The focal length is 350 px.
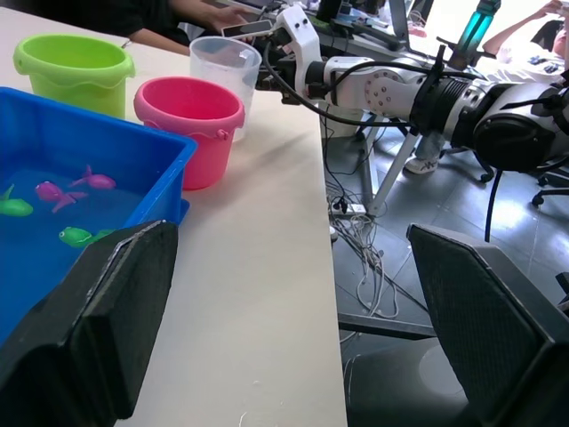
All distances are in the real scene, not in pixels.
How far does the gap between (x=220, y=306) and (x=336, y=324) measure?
0.09 m

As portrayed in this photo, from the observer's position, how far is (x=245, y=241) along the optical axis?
0.32m

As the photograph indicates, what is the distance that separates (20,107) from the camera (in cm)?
29.4

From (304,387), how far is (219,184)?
230mm

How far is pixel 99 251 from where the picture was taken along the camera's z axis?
0.222 ft

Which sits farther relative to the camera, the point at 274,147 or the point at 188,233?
the point at 274,147

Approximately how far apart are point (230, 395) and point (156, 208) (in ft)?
0.42

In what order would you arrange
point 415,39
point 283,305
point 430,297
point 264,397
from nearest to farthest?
point 430,297, point 264,397, point 283,305, point 415,39

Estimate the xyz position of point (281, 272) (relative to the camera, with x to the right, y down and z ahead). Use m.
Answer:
(-0.003, 0.050, 0.301)

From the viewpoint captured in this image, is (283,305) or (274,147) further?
(274,147)

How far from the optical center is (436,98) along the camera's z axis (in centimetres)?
35.4

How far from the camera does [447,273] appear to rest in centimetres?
7.7

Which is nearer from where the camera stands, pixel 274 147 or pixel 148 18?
pixel 274 147

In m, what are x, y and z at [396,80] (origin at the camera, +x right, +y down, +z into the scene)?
(0.119, -0.145, 0.372)

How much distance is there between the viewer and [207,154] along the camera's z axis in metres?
0.33

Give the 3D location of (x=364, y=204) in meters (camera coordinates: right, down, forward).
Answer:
(0.343, -0.046, 1.515)

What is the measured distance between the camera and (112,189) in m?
0.32

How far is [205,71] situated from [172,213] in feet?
0.60

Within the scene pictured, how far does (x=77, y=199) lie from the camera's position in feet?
0.97

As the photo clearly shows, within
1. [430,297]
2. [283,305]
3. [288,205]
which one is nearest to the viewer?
[430,297]

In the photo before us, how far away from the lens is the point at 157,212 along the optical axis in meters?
0.24

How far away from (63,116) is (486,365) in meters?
0.34

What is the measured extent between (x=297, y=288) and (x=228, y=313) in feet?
0.21
